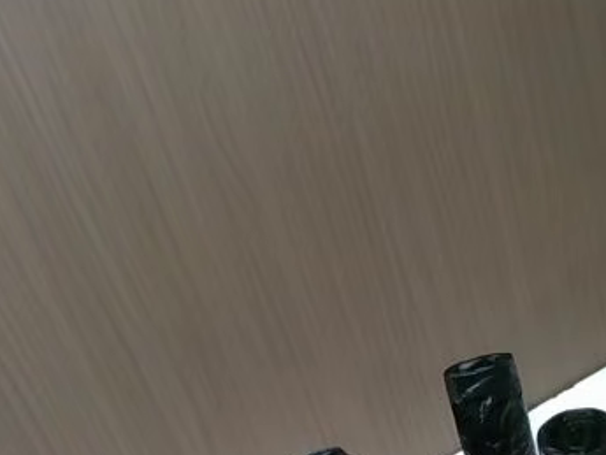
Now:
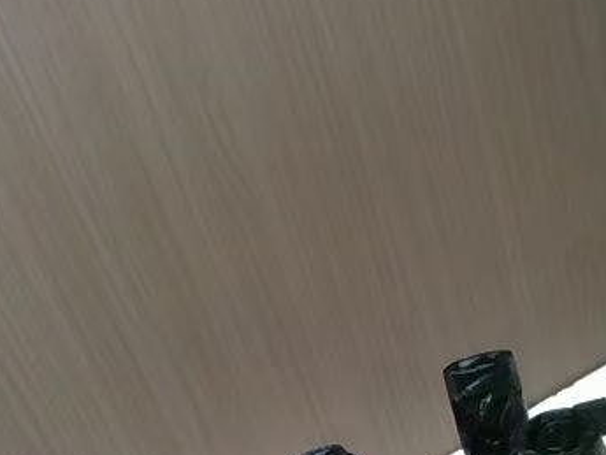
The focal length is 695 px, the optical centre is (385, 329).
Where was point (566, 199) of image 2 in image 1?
[566, 201]
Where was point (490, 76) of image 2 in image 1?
[490, 78]
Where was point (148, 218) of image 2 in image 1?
[149, 221]
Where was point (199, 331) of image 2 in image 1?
[200, 333]
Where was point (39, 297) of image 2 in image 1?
[40, 300]
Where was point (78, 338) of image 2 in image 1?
[79, 340]
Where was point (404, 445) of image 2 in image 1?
[405, 446]
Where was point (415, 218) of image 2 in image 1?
[415, 220]
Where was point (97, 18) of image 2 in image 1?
[98, 21]
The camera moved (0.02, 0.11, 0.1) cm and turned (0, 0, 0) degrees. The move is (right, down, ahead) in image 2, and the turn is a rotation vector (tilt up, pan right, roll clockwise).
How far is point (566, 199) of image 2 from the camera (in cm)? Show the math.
In image 1: (566, 201)
Lens distortion: small
With the camera's turn undone = (566, 201) rotated by (0, 0, 0) degrees = (566, 201)
Parallax in y = 201 - 199 = 2 px, too small to triangulate
Depth by eye ≈ 67.4 cm
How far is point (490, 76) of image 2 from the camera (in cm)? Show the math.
In image 1: (490, 78)
Lens distortion: small
With the camera's turn undone = (490, 78) rotated by (0, 0, 0) degrees = (490, 78)
Parallax in y = 78 - 76 = 2 px, too small to triangulate
Depth by eye ≈ 61.0 cm
